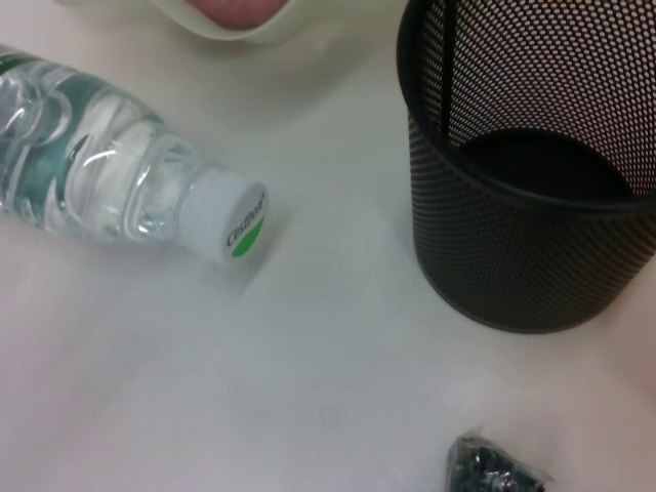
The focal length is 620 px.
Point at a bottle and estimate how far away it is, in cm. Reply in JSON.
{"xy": [94, 168], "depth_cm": 21.2}
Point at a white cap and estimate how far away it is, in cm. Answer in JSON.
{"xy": [223, 210], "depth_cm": 20.5}
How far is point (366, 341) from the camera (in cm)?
22.4
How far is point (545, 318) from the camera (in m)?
0.20
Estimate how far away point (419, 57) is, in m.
0.16
